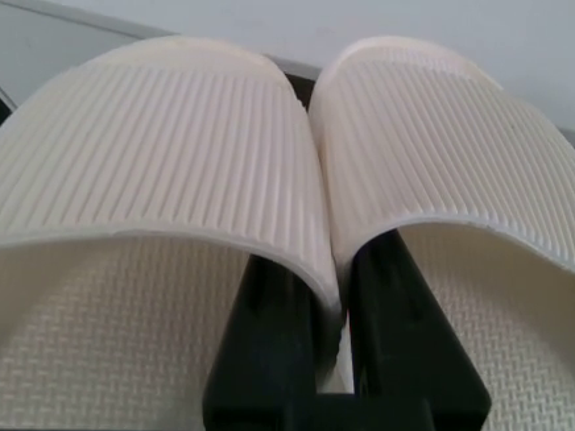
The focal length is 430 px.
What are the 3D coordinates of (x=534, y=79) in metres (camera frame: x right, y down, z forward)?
(0.178, -0.098, 0.308)

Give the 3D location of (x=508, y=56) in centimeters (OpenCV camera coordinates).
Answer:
(16.5, -12.0, 32.0)

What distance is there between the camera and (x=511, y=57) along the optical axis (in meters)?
0.32

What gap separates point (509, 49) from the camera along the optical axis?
1.060 ft

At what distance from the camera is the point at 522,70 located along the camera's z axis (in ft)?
1.03

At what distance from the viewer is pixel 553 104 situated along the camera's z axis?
29.5 centimetres

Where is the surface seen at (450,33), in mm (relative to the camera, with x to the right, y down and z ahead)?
(128, -143, 336)

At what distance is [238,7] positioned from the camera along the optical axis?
37.6 centimetres

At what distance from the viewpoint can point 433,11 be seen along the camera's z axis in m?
0.35

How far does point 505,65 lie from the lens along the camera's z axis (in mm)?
316

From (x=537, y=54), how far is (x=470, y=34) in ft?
0.17

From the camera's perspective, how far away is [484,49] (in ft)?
1.07

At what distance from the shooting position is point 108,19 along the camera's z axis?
38.1cm

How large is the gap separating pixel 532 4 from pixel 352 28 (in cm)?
14.5
